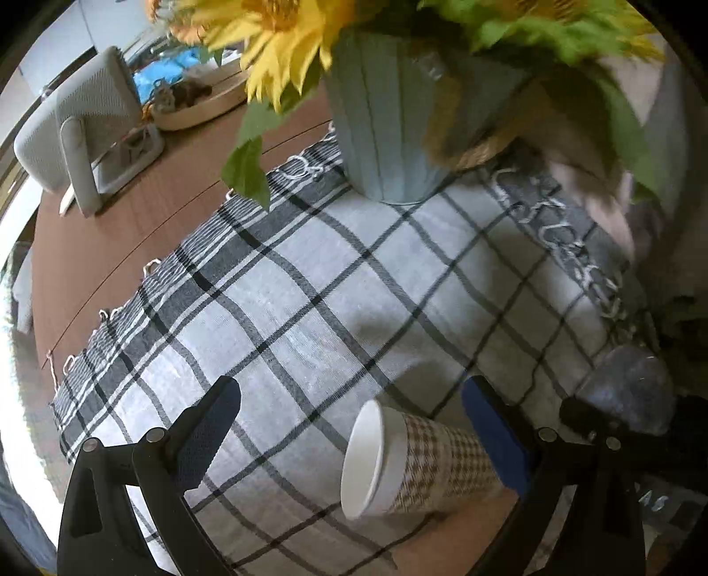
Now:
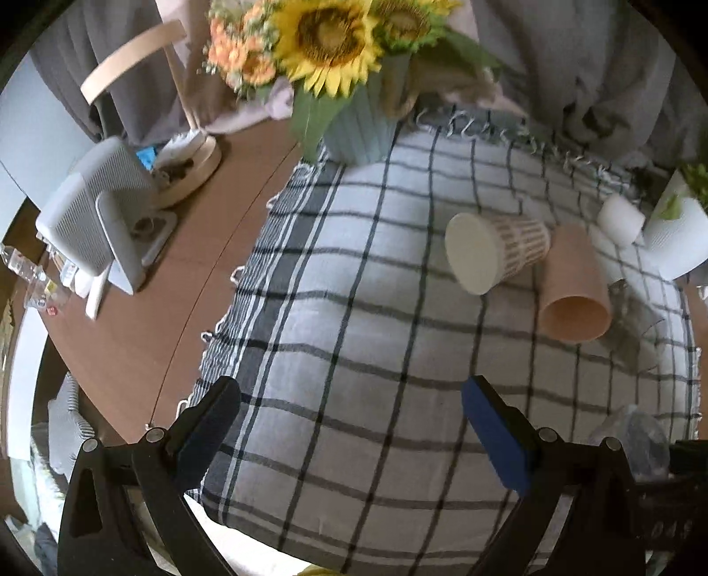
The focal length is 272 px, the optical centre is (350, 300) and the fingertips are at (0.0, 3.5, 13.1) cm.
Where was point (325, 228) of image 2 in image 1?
[251, 274]
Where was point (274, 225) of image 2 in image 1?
[212, 229]
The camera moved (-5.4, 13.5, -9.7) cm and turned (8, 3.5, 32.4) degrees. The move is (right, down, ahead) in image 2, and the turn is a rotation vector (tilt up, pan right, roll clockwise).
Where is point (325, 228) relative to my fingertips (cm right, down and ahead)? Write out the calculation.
Match in image 1: (251, 274)
Lens distortion: small
Without the rotation = (251, 274) rotated by (-8, -3.5, -32.4) degrees = (244, 374)
Disparity in y = 374 - 228 = 146 px
Pixels from centre = 374 - 300 = 74 px
Depth = (focal length * move down - pixels from centre * move ahead) / disparity = (272 * 13.5 - 74 * (-9.7)) / 146 = (3672 - (-717.8)) / 146 = 4389.8 / 146 = 30.1 cm
Right of the camera: about -2.9 cm
Down from the camera: about -8.2 cm
Offset = (right, down, depth) - fingertips = (-2.9, -8.2, 30.1) - (0.0, 3.5, 13.1) = (-2.9, -11.7, 17.0) cm
Between the fingers? no
